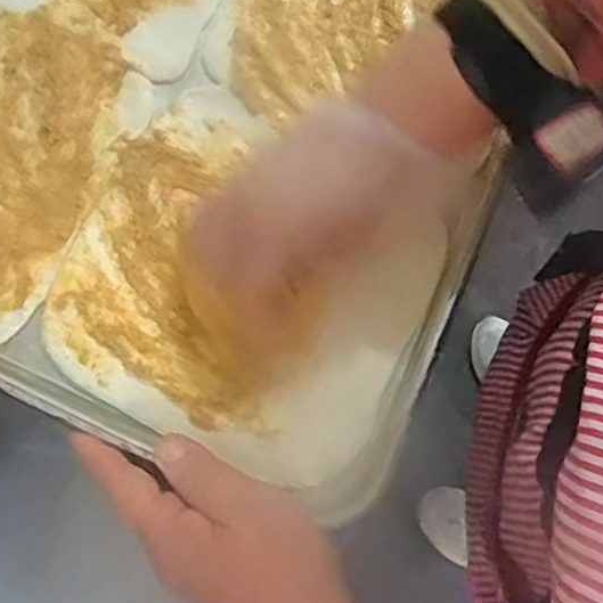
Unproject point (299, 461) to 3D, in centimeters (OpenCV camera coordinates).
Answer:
(-0.1, 7.6, 38.3)

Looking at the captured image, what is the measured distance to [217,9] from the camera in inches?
18.11

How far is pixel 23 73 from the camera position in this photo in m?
0.452

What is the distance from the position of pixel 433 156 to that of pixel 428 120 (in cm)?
1.6

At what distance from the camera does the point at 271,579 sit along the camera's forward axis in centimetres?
32.5

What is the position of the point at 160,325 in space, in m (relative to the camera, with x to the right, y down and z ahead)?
(-0.075, 0.010, 0.402)

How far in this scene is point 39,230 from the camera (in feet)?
1.377

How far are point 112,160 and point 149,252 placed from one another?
6.3 centimetres

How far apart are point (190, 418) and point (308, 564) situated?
0.097m

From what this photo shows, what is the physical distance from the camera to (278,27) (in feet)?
1.481

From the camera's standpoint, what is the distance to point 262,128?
43.5cm

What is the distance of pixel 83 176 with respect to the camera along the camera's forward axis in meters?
0.427

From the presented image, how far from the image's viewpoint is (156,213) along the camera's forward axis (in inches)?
16.51

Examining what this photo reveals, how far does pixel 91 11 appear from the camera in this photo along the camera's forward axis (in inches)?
18.32

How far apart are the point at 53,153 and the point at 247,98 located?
4.70 inches

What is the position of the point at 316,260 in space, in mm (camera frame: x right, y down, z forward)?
(7, -21, 346)
